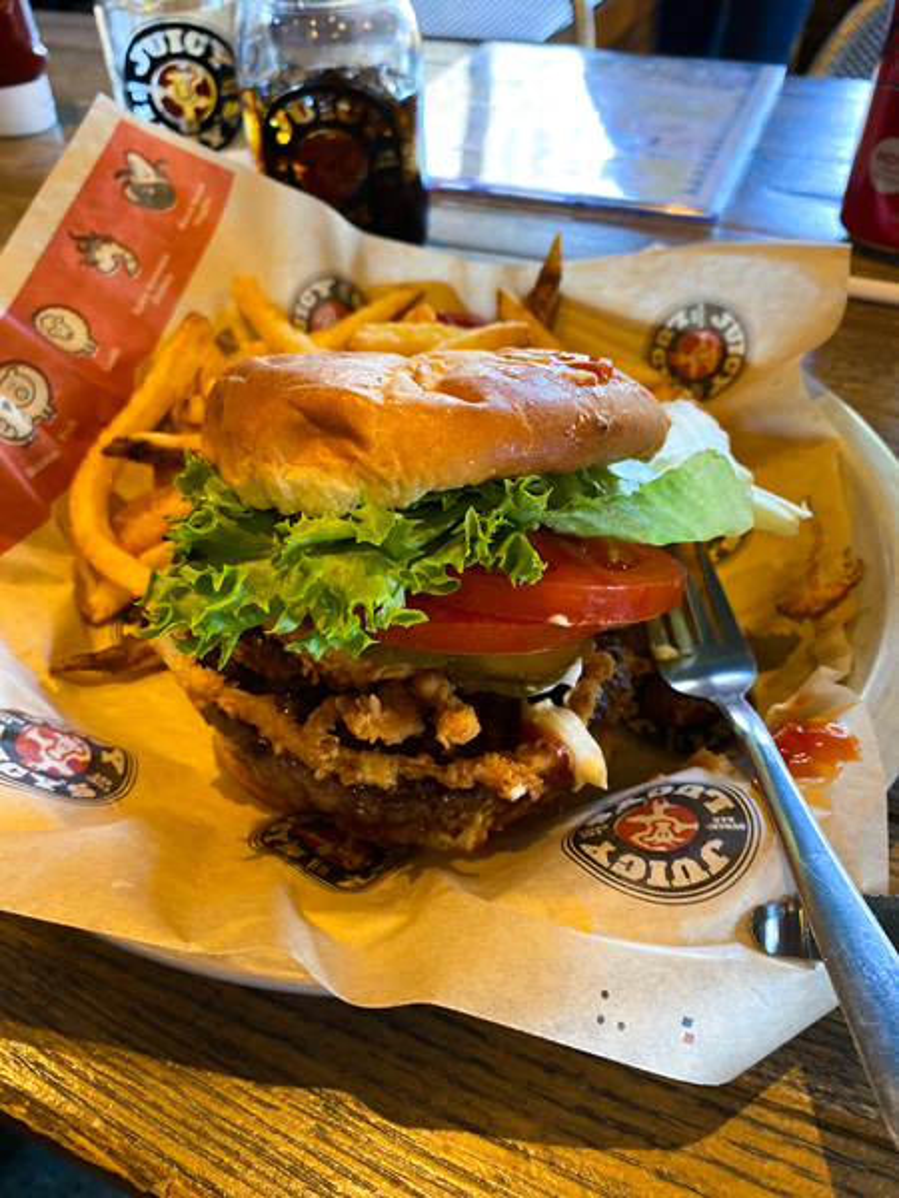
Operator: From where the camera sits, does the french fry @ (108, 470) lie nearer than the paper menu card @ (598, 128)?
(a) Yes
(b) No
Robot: (a) Yes
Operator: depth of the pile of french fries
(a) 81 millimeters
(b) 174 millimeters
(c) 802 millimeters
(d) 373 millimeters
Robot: (d) 373 millimeters
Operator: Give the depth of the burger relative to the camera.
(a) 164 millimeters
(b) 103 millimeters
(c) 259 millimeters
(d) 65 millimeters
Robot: (c) 259 millimeters
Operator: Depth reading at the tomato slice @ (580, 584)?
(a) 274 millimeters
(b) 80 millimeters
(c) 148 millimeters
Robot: (a) 274 millimeters
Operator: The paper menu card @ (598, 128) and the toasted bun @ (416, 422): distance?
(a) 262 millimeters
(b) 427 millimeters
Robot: (b) 427 millimeters
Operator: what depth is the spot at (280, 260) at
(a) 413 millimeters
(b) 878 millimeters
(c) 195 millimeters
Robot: (a) 413 millimeters
